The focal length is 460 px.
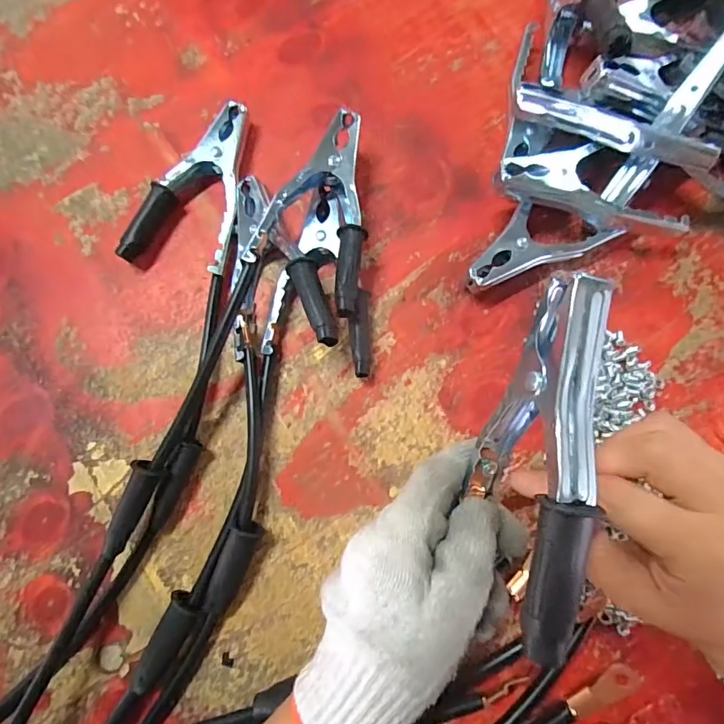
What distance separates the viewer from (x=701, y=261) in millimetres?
357

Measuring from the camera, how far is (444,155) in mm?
374

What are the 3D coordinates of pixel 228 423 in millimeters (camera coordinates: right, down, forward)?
(-97, 45, 334)

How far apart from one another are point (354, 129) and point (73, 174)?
0.757ft

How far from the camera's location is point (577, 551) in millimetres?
172

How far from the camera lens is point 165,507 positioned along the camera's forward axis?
313mm

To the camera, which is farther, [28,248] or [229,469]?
[28,248]

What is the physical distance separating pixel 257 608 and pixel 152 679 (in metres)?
0.078

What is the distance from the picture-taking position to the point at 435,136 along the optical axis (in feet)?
1.237

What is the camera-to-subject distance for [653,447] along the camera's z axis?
18.6 cm

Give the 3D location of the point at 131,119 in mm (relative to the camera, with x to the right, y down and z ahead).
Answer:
(-190, -199, 382)

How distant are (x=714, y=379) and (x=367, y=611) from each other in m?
0.305

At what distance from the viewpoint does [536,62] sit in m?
0.383

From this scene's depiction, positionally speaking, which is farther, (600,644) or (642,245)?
(642,245)

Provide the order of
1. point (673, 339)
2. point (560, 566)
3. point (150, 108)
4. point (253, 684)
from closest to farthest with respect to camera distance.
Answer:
point (560, 566), point (253, 684), point (673, 339), point (150, 108)

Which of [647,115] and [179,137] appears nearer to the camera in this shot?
[647,115]

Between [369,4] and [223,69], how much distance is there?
138 millimetres

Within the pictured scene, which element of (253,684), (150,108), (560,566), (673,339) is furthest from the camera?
(150,108)

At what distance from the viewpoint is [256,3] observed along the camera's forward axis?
0.406 metres

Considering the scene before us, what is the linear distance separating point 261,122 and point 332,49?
92 mm

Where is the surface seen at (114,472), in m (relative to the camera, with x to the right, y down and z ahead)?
(-0.179, 0.080, 0.329)

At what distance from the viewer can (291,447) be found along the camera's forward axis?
0.331 meters
